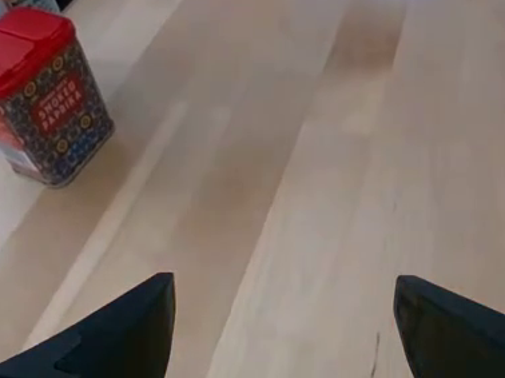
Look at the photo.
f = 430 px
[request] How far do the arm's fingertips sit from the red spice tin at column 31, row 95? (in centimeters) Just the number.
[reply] 18.8
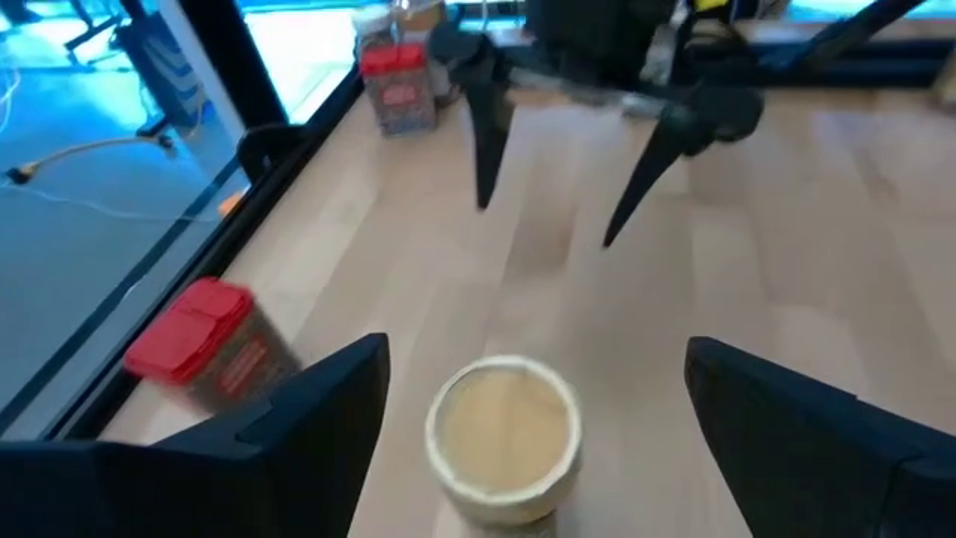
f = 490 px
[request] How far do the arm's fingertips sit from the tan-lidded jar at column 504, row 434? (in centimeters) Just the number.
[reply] 7.9
